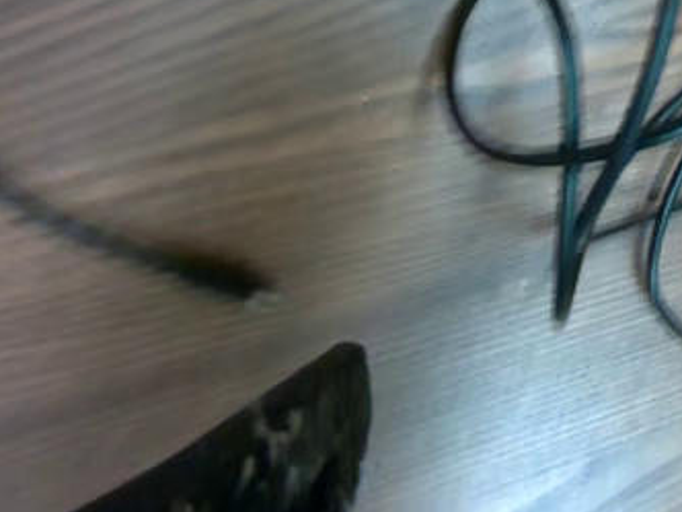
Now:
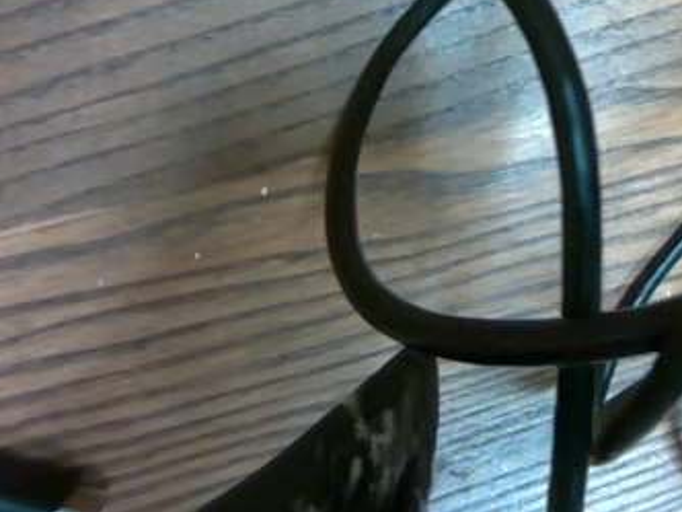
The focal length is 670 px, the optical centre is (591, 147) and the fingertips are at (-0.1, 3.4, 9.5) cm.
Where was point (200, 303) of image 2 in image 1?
[326, 172]
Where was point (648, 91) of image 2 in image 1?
[623, 30]
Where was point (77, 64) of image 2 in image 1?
[237, 21]
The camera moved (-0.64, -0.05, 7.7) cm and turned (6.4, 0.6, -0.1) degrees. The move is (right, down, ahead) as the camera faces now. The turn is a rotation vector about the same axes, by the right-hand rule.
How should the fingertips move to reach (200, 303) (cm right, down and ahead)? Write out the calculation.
In image 1: (326, 172)
Lens distortion: small
With the camera's turn undone = (326, 172) rotated by (-6.4, -0.6, 0.1) degrees = (315, 247)
Shift in x = 315 - 200 = 115 px
Pixels from centre = 315 - 591 = -276 px
Depth = (focal length · move right - pixels from centre · move ahead) / shift = (670 · (-0.64) - (-276) · 7.7) / 115 = (-428.8 - (-2125.2)) / 115 = 1696.4 / 115 = 14.8 cm
Right of the camera ≈ -8.8 cm
Down from the camera ≈ 3.5 cm
From the fingertips = (right, down, depth) - fingertips = (-8.8, 3.5, 14.8) - (-0.1, 3.4, 9.5) = (-8.7, 0.1, 5.3) cm
Would the fingertips close on that exact spot? no
